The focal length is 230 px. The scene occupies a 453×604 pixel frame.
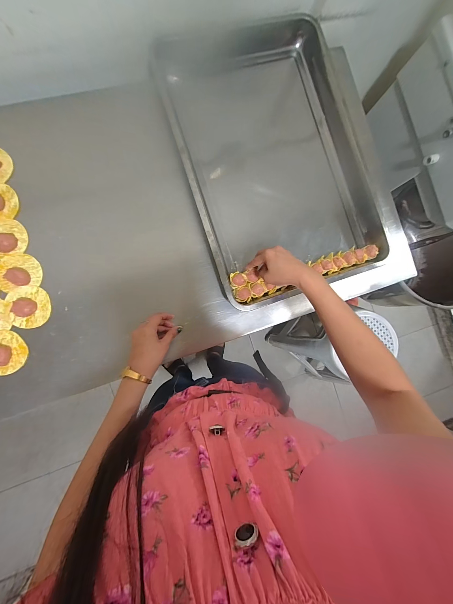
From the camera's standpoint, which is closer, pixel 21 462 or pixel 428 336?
pixel 21 462

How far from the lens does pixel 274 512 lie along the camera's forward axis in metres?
0.159

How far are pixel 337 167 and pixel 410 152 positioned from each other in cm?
33.2

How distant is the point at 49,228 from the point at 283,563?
60.4 centimetres

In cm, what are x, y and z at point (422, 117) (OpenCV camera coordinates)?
(53.5, -50.3, 62.7)

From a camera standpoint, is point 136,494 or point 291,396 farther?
point 291,396

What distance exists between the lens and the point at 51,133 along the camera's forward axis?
0.529 metres

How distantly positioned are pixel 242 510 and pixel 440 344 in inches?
74.91

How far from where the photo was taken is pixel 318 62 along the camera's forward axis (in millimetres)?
541

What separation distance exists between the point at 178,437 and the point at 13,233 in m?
0.515

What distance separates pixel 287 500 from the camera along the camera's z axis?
0.162 metres

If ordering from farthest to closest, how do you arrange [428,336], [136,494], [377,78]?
[428,336]
[377,78]
[136,494]

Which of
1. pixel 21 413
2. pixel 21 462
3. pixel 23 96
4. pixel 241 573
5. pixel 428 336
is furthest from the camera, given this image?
pixel 428 336

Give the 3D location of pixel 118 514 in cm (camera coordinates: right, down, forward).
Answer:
(-7.8, 15.4, 16.7)

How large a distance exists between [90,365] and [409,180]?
1017mm

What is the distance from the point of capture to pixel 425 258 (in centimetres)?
110.7

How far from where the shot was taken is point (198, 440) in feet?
0.751

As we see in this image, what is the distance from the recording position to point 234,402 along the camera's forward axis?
0.336 metres

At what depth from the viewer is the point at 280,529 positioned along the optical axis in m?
0.150

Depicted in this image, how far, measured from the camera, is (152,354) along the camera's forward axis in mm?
408

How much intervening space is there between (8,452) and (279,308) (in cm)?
154.0

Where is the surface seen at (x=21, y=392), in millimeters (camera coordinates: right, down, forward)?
(-408, 181, 457)

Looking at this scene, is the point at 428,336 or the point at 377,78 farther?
the point at 428,336
